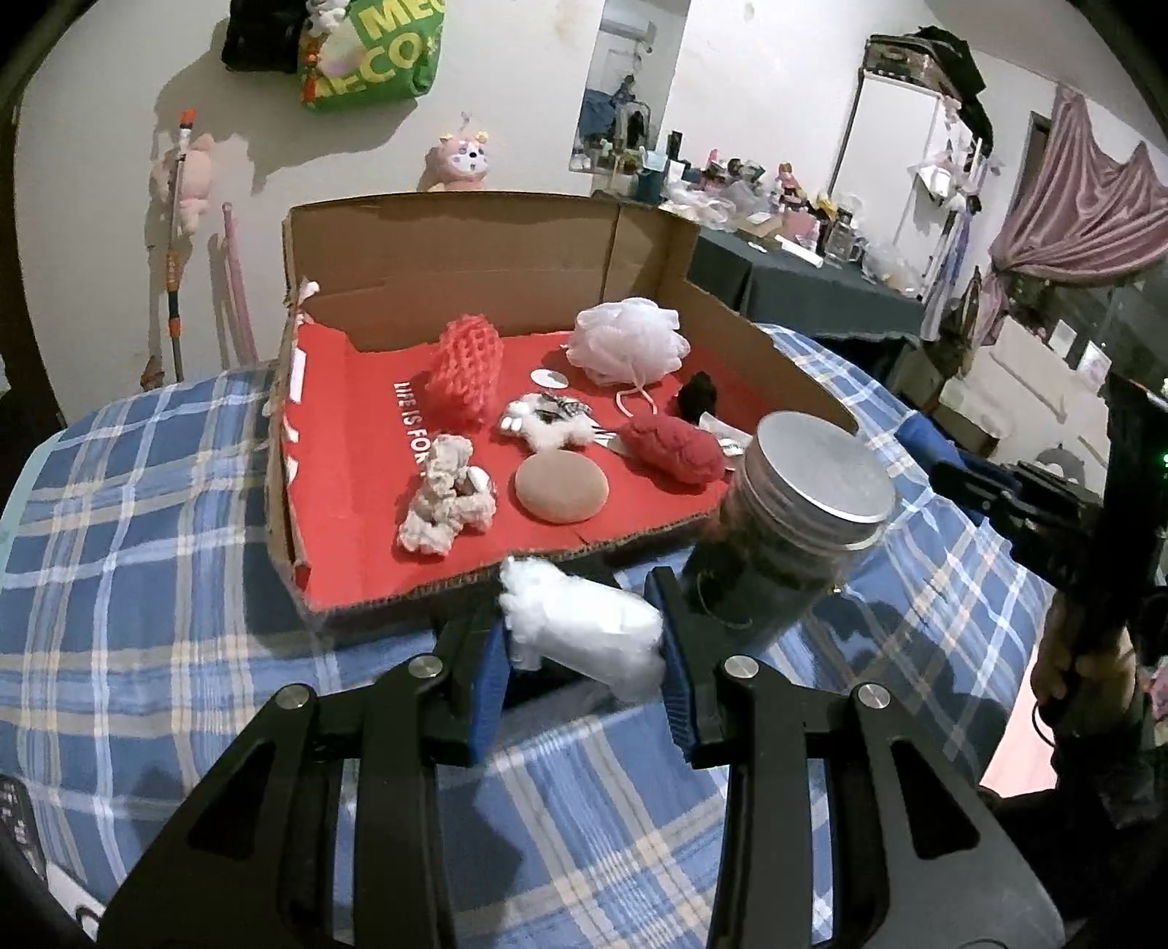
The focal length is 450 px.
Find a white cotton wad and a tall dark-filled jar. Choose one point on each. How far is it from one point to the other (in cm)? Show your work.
White cotton wad: pixel (590, 627), depth ≈ 9.4 cm
Tall dark-filled jar: pixel (809, 502), depth ≈ 11.8 cm
Offset in the image plane ≈ 6.9 cm
Depth offset = 11.8 - 9.4 = 2.4 cm
Straight-line distance = √(offset in the image plane² + depth offset²) = √(6.9² + 2.4²) = 7.3 cm
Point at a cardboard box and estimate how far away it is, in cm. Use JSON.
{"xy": [399, 265], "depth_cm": 31.0}
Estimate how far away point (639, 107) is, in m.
1.041
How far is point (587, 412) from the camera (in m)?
0.306
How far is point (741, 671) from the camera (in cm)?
7.4
